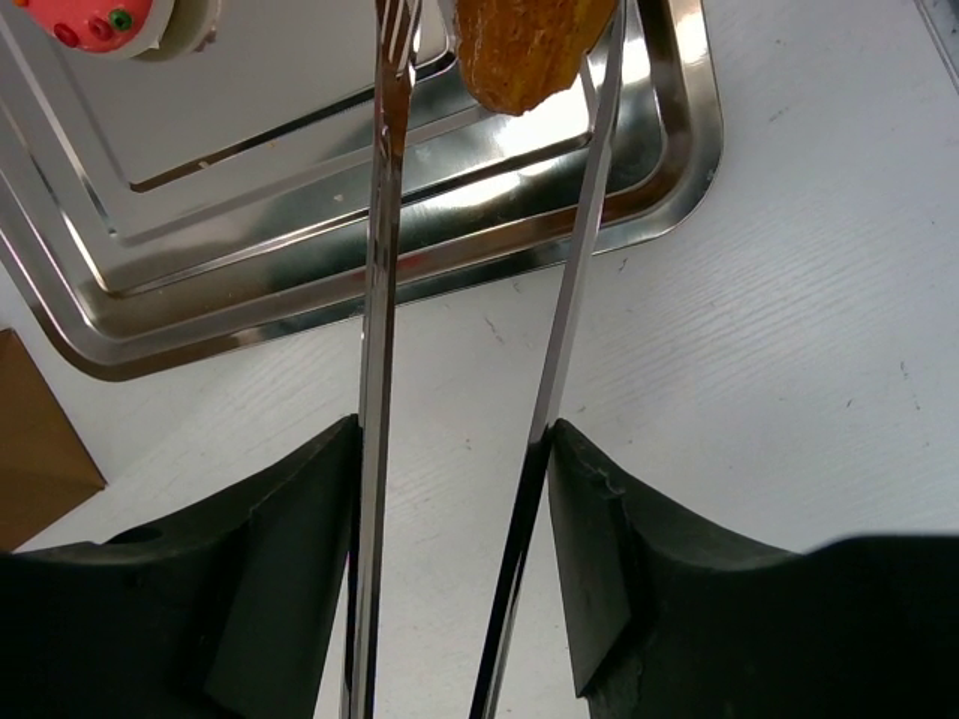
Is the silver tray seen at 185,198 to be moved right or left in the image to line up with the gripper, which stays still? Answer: Right.
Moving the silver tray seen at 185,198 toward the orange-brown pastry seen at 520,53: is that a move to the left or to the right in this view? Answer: Right.
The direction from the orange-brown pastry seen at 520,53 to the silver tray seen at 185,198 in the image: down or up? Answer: Down.
